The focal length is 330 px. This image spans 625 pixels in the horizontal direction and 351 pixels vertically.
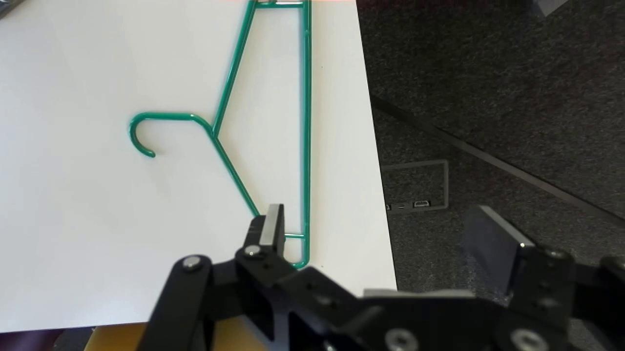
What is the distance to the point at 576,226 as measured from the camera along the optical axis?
1.273 meters

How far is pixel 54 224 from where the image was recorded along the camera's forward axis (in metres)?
0.524

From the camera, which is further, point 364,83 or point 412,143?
point 412,143

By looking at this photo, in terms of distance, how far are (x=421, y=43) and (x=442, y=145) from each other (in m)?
0.355

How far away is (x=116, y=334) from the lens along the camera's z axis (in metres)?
0.748

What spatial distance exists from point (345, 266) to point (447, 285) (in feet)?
3.864

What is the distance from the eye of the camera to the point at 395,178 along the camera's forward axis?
1.255 meters

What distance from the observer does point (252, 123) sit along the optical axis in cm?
40.7

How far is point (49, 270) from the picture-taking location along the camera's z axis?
57.6 cm

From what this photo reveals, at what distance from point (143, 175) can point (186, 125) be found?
10.6 cm

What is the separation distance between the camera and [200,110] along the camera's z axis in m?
0.407

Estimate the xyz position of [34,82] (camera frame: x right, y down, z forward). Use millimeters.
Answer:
(-338, -115, 414)

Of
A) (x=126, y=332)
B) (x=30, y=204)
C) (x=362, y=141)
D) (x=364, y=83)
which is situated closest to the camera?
(x=364, y=83)

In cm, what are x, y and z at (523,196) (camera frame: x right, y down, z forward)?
(79.8, 7.8, 123.5)

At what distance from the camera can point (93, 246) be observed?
1.763ft

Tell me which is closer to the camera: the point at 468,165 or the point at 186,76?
the point at 186,76

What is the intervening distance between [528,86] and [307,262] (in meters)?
0.979

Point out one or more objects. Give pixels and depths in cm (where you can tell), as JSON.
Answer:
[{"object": "green clothes hanger", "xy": [215, 134]}, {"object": "white table", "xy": [73, 219], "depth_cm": 51.5}]
